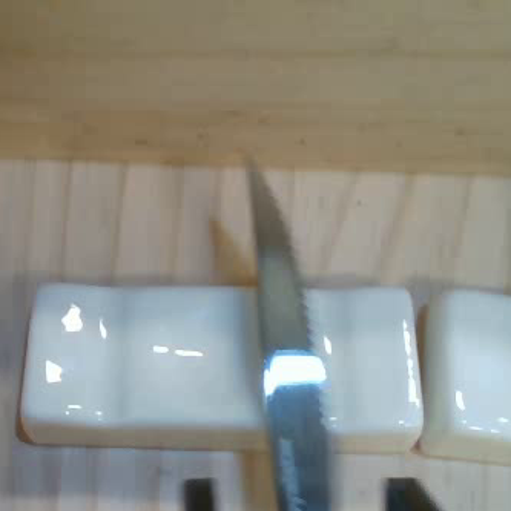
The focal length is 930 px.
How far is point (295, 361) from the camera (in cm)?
24.8
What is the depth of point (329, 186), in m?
0.285
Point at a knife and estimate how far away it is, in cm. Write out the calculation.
Pixel: (293, 367)
Edges: (268, 421), (321, 417)
Size in the image = √((321 - 268)² + (421 - 417)²) = 53 px
Actual size ≈ 1.4 cm
Depth = focal length × actual size / size in the image = 930 × 1.4 / 53 = 24.6 cm
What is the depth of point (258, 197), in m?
0.283
